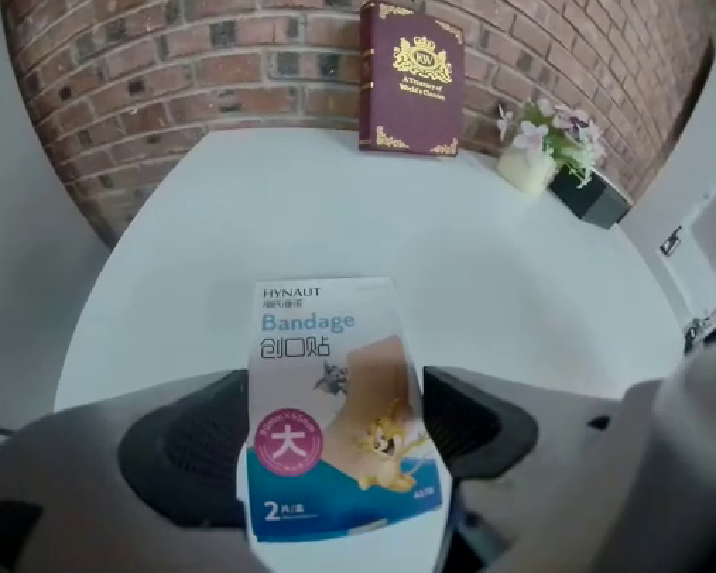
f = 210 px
[request] Find the depth of point [509, 113].
A. 161 millimetres B. 327 millimetres
[reply] B
[request] How far apart, point to point, are point [345, 68] and point [509, 113]?
A. 79 millimetres B. 368 millimetres C. 132 millimetres D. 220 millimetres
[reply] B
[request] Which object, point [297, 83] or point [482, 270], has more distance to the camera?
A. point [482, 270] B. point [297, 83]
[reply] B
[request] If I'm looking through this camera, how far away is point [367, 113]?
A. 230 millimetres B. 162 millimetres
[reply] A
[request] Tell me the distance from the camera to point [398, 185].
A. 509 millimetres B. 254 millimetres
[reply] B
